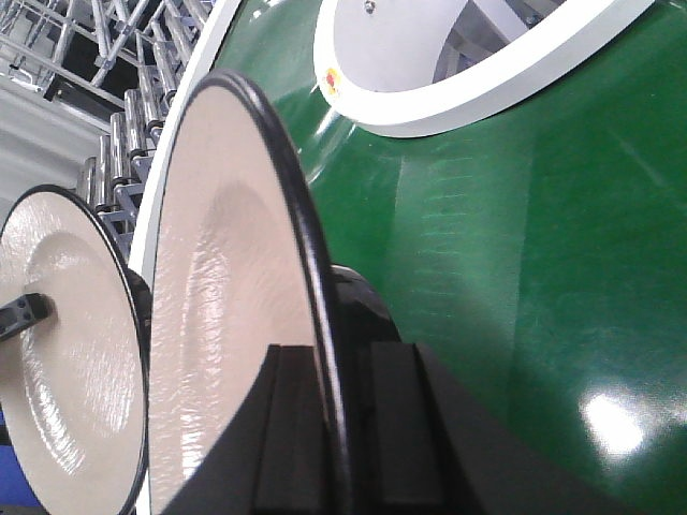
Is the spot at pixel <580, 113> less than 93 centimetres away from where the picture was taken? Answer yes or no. Yes
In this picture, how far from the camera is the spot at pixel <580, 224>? 41 centimetres
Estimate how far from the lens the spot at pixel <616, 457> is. 32 centimetres
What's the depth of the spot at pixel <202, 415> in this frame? 22 centimetres
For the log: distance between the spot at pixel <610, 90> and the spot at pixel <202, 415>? 40 centimetres
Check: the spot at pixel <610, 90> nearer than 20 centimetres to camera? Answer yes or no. No
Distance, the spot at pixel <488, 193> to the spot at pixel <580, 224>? 10 centimetres
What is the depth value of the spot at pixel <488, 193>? 48 centimetres
